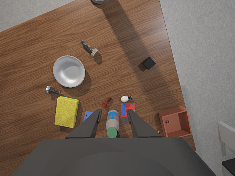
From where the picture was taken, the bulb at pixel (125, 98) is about 431 millimetres away.
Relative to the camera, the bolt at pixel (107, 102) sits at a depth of 441 millimetres.
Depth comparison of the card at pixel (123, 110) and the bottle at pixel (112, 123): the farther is the card.
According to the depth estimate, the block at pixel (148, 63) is 394 millimetres from the camera.
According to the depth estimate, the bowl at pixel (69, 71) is 424 millimetres from the camera.
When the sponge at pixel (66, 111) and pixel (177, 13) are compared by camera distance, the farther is pixel (177, 13).
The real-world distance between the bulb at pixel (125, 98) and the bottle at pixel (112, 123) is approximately 106 millimetres.
